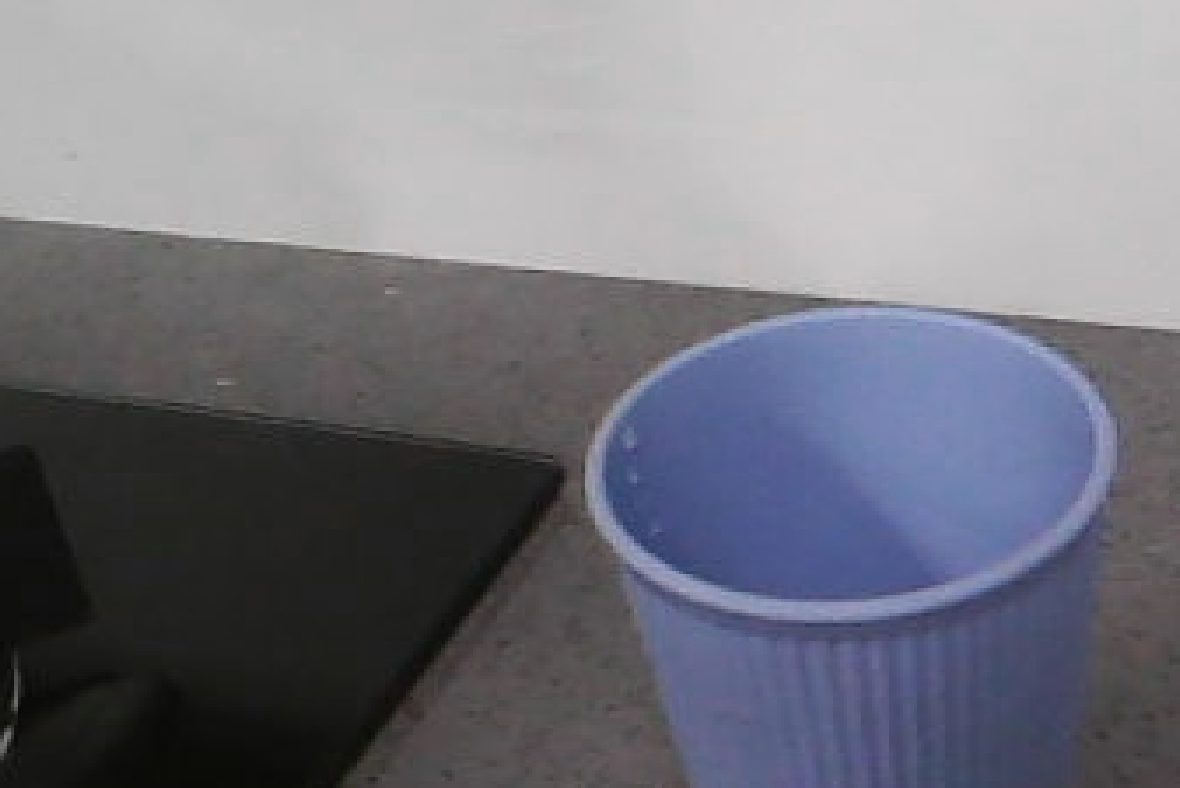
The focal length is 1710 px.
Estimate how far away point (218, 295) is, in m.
0.56
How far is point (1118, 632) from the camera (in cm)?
38.5
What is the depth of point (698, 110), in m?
0.51
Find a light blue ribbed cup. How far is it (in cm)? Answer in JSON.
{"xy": [849, 499], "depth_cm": 31.0}
